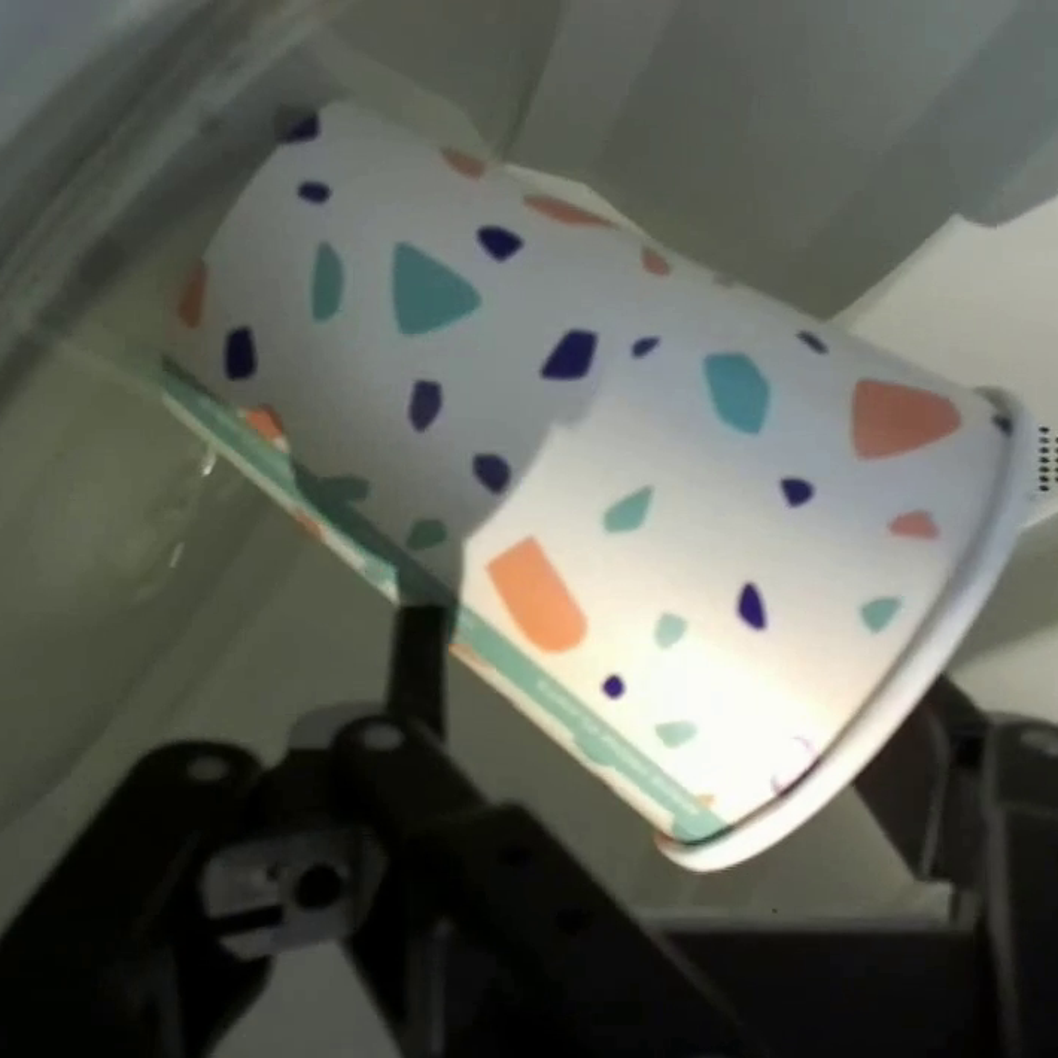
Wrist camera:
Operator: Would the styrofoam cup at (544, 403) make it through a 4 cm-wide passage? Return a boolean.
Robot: False
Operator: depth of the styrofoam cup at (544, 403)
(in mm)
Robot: In this image, the depth of the styrofoam cup at (544, 403) is roughly 143 mm.
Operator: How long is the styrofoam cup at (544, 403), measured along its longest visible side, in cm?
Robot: The estimated length of the styrofoam cup at (544, 403) is 11.6 cm.
